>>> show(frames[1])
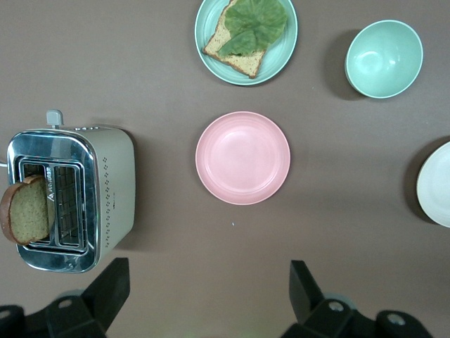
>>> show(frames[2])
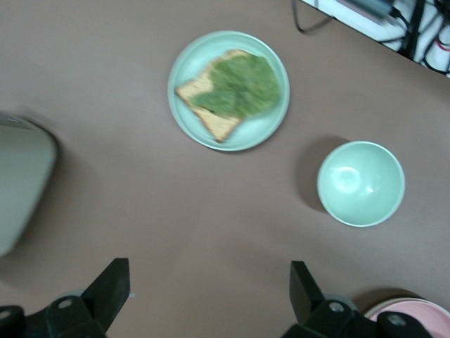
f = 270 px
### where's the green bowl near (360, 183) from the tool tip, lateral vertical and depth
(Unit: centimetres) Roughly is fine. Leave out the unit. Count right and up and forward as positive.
+24, +2, +30

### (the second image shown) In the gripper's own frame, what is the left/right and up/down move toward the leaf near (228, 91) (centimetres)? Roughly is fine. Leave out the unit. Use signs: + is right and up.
+1, +17

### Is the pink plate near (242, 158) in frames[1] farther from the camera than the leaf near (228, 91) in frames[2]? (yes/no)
Yes

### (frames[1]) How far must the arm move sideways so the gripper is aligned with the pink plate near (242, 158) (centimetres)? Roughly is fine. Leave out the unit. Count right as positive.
+4

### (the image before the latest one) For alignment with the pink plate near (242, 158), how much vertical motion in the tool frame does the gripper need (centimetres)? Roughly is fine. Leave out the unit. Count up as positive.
+5

